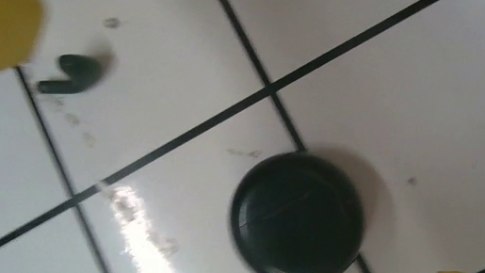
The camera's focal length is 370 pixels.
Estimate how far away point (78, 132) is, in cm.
16.6
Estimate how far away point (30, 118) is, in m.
0.170
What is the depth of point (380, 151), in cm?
14.3
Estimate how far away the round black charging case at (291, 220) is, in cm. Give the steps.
Physical span ≈ 4.7 cm
Endpoints: (230, 220), (363, 220)
Apparent span = 363 - 230 = 133 px
Depth = focal length * physical span / apparent span = 370 * 4.7 / 133 = 13.1 cm
